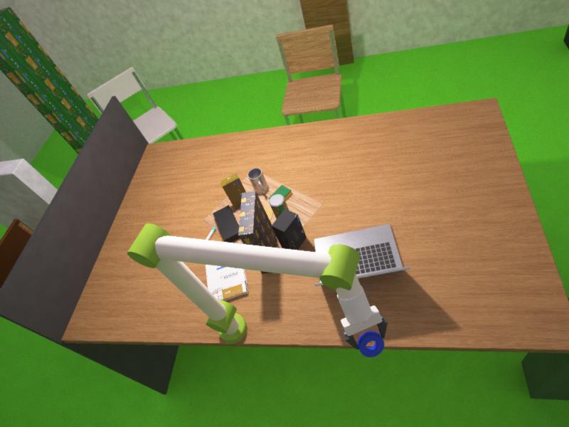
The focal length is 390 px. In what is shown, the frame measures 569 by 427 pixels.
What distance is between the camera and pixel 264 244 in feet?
4.797

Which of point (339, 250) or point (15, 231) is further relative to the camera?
point (15, 231)

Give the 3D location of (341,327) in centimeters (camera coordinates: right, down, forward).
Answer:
(19.7, 39.8, 134.7)

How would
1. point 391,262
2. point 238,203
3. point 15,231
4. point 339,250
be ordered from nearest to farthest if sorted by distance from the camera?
1. point 339,250
2. point 391,262
3. point 238,203
4. point 15,231

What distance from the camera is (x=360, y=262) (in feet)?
4.804

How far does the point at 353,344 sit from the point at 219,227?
2.958 feet

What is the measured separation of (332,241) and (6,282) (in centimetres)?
122.1

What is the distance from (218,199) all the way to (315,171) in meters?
0.486

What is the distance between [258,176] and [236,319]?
69.6cm

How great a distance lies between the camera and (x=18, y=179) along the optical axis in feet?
6.679

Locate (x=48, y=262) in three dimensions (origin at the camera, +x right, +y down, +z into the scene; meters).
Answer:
(-0.963, 0.198, 1.575)

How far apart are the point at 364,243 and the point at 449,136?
0.677m

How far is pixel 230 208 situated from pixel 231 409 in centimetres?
118.0

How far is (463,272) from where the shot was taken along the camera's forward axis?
1.354 metres

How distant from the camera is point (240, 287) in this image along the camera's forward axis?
1522 mm

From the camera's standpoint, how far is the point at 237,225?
169.4 cm

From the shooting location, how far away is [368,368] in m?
2.108

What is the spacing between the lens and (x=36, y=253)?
5.011ft

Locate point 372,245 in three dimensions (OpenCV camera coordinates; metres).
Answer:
(0.340, 0.123, 1.497)

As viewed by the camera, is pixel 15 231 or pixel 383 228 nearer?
pixel 383 228

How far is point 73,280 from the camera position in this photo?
1695mm

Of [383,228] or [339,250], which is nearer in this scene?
[339,250]

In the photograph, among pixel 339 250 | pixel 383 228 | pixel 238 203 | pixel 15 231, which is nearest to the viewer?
pixel 339 250
